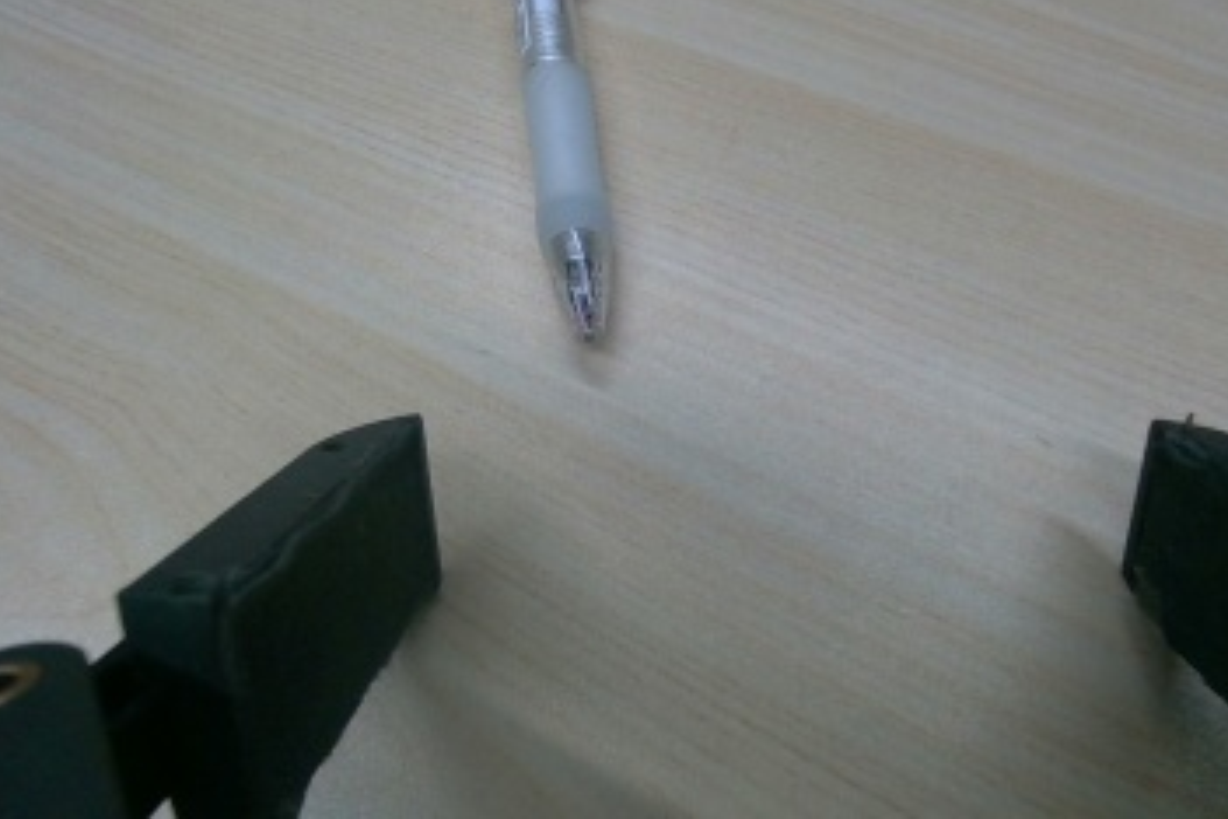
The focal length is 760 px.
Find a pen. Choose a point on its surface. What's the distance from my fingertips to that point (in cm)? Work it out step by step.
Where the fingertips would meet: pixel (772, 443), depth ≈ 11.2 cm
Pen: pixel (572, 201), depth ≈ 12.1 cm
Forward = object depth - fingertip depth = 12.1 - 11.2 = 0.9 cm
Right of the fingertips ≈ -3.1 cm
Down from the fingertips ≈ -3.8 cm
Total distance = √(forward² + right² + down²) = √(0.9² + (-3.1)² + (-3.8)²) = 5.0 cm
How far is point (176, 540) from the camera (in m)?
0.104
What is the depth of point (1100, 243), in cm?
12.7
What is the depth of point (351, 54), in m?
0.150
